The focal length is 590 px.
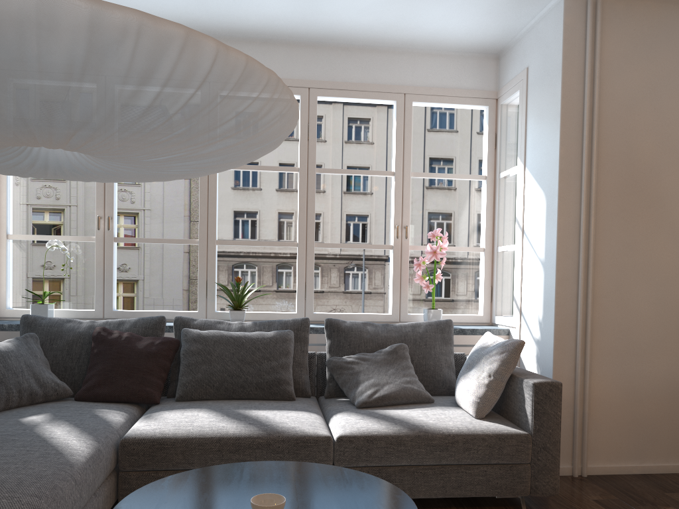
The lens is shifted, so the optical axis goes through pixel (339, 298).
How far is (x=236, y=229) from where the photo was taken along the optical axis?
2329 inches

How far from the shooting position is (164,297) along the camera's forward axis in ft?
192

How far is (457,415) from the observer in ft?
9.89

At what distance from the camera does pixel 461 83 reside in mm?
4273

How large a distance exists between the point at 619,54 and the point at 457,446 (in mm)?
2462

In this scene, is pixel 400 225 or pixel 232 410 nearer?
pixel 232 410

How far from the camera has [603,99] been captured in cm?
340

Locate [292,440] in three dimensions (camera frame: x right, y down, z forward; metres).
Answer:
(-0.22, 0.65, 2.67)

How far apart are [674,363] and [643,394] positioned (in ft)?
0.87

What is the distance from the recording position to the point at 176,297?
58.4 metres

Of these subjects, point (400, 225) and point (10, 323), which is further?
point (400, 225)

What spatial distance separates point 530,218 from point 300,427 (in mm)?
2048

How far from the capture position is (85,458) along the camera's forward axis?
2255 millimetres

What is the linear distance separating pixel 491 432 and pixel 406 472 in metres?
0.46

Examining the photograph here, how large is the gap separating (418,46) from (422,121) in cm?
5205

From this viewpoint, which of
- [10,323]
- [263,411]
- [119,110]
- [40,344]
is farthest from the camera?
[10,323]

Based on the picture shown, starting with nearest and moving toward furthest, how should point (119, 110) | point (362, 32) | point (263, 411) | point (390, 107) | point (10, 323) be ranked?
point (119, 110) → point (263, 411) → point (10, 323) → point (362, 32) → point (390, 107)

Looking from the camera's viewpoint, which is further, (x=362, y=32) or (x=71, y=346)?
(x=362, y=32)

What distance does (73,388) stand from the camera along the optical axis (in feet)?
10.7

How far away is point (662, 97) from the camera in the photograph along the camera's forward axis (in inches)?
136

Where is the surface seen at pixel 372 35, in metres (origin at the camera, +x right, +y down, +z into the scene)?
(0.23, -1.79, 3.98)

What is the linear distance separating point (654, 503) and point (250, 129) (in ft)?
9.15

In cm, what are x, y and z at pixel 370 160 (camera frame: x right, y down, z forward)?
(300, -1343, 5711)
